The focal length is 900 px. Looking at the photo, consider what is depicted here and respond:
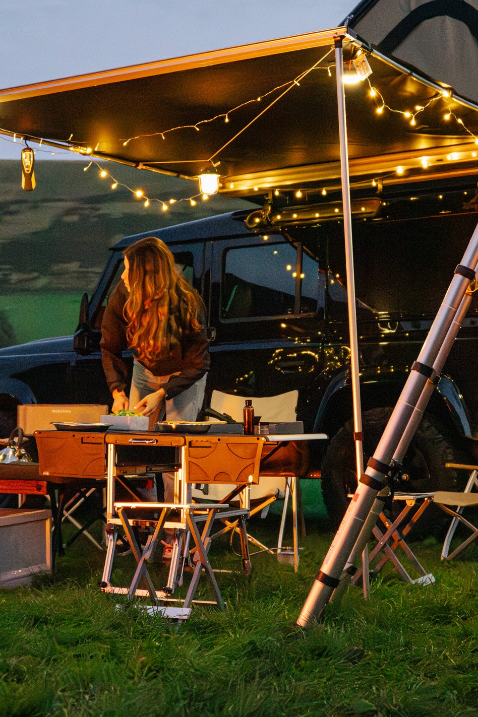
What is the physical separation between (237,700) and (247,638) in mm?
657

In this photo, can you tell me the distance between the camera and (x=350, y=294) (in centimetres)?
371

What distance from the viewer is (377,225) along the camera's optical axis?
5.33 metres

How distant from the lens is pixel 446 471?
4.89 m

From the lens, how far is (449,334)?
3132mm

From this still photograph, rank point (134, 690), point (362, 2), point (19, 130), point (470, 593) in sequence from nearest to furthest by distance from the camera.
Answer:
point (134, 690), point (470, 593), point (362, 2), point (19, 130)

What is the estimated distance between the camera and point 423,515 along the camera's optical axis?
5.09m

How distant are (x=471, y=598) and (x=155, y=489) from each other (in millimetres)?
1630

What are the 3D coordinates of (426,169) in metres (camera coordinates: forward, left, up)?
(5.55, -1.16, 1.17)

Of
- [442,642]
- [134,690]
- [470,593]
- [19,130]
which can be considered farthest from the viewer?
[19,130]

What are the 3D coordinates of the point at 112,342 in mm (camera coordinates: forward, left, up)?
(4679, 657, 80)

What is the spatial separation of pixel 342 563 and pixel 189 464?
949 mm

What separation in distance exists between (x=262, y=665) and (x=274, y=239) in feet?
11.2

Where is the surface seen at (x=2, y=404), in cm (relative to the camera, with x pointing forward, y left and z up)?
(618, 161, -31)

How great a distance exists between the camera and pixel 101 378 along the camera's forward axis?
592 cm

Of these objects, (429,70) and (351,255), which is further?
(429,70)

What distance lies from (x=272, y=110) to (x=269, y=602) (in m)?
2.85

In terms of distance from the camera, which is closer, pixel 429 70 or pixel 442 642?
pixel 442 642

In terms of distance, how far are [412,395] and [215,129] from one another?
2.96 metres

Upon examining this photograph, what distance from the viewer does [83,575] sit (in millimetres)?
4443

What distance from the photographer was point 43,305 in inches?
888

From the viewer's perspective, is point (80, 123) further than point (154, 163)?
No

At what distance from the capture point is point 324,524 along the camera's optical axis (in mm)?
6137
